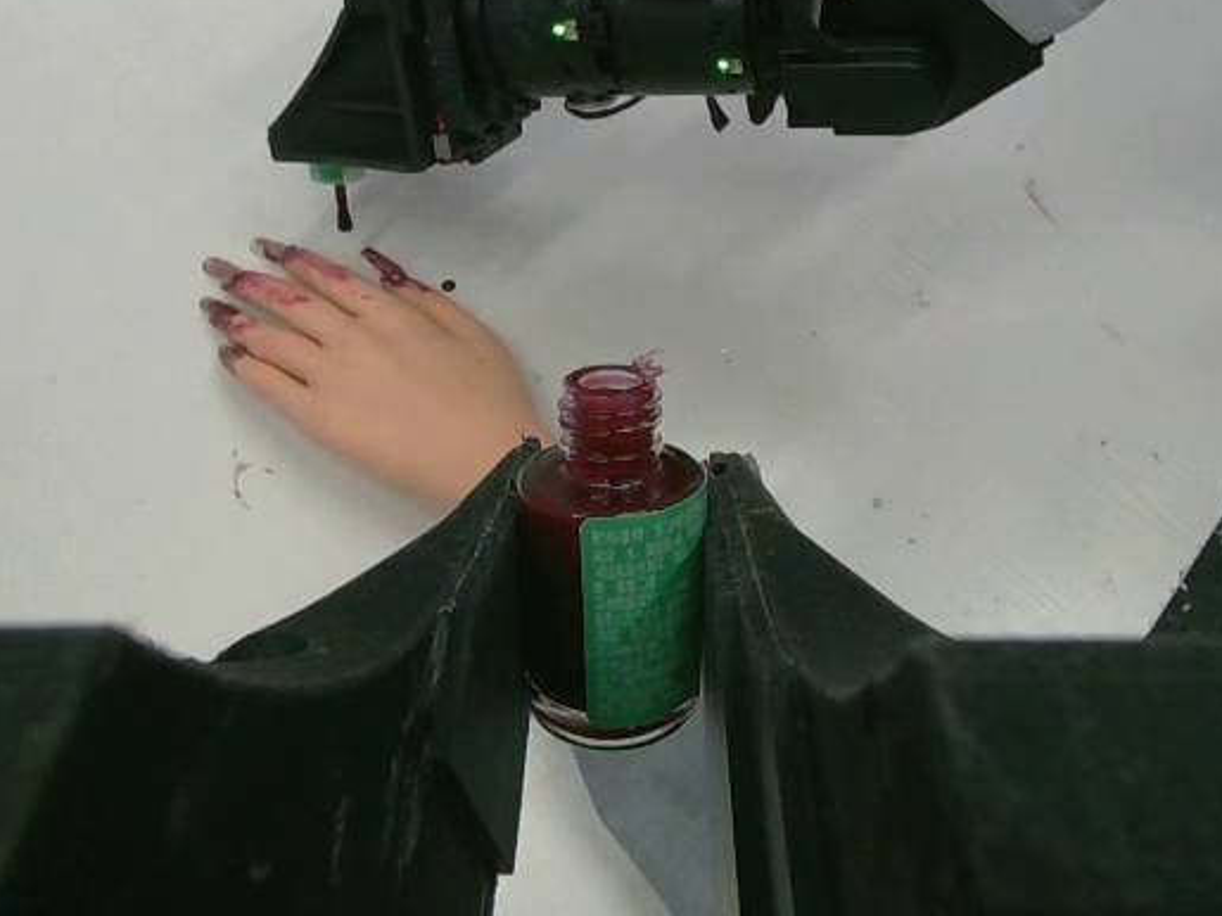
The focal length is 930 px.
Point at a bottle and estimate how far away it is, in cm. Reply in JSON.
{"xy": [613, 501], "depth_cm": 11.4}
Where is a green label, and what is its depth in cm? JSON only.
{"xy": [641, 561], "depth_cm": 11.3}
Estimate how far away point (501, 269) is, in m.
0.441
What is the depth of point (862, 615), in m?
0.082
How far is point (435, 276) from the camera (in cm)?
43.7
